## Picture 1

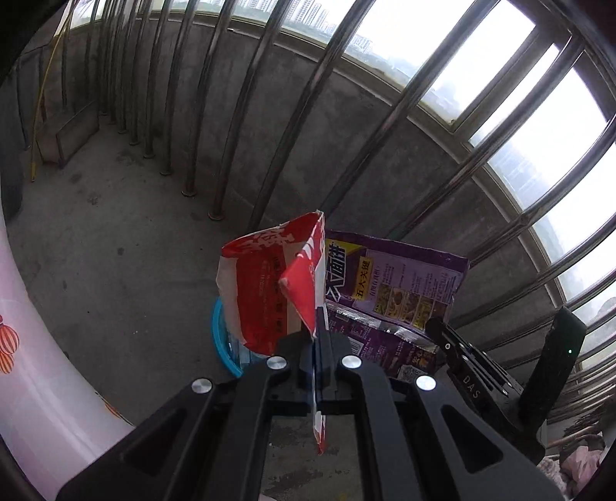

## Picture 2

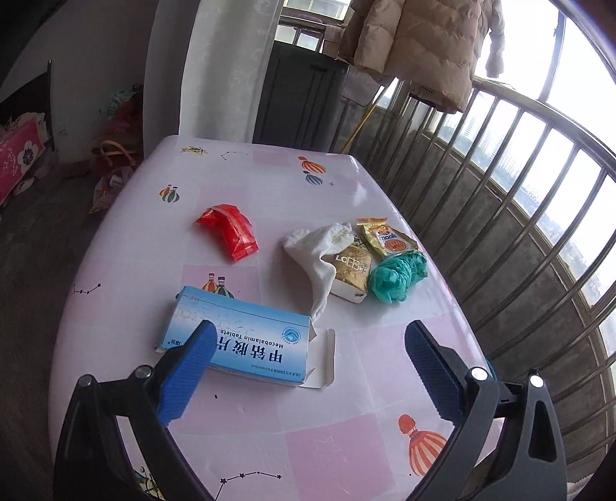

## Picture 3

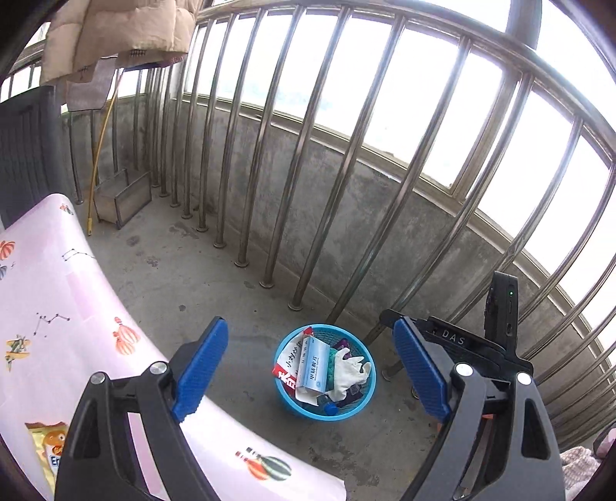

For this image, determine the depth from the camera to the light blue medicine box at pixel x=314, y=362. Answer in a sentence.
It's roughly 50.4 cm from the lens.
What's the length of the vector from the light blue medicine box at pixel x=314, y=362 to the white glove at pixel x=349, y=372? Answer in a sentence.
It's about 8.6 cm.
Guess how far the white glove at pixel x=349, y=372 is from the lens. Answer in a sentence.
The white glove at pixel x=349, y=372 sits about 50.4 cm away.
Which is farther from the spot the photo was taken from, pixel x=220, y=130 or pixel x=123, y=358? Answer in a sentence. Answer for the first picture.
Pixel x=220, y=130 is deeper.
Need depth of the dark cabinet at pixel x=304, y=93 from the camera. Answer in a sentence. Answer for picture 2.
It's about 78.2 cm away.
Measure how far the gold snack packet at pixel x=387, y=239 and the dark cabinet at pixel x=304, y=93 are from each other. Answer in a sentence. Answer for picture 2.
I'd say 75.7 cm.
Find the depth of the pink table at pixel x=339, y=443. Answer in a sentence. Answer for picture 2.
The pink table at pixel x=339, y=443 sits about 17.3 cm away.
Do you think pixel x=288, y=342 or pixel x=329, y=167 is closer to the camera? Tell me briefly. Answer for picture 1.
Pixel x=288, y=342, by the look of it.
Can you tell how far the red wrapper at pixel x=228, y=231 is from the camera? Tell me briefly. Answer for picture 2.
About 29.4 cm from the camera.
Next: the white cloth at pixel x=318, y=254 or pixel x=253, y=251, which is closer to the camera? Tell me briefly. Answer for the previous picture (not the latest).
The white cloth at pixel x=318, y=254.
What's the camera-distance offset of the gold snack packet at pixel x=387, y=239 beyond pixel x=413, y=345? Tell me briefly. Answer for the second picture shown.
Approximately 30.2 cm.
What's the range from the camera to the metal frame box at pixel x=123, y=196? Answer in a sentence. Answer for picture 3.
I'd estimate 84.5 cm.
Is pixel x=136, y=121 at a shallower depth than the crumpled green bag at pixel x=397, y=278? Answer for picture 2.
No.
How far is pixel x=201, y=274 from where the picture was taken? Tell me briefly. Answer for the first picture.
Roughly 62.5 cm from the viewpoint.
